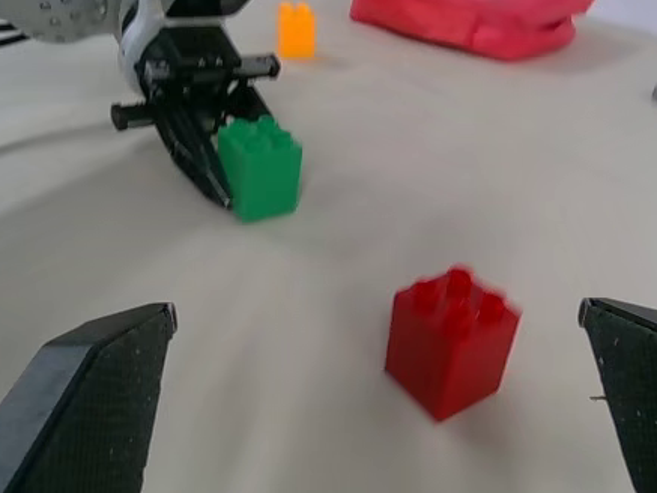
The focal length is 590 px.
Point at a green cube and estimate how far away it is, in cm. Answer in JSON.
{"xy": [260, 154], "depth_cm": 28.9}
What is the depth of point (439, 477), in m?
0.185
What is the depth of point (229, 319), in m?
0.239
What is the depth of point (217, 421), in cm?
19.7
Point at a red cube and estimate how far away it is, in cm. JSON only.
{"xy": [454, 326], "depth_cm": 18.8}
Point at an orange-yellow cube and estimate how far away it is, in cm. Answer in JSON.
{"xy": [296, 18], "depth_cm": 52.3}
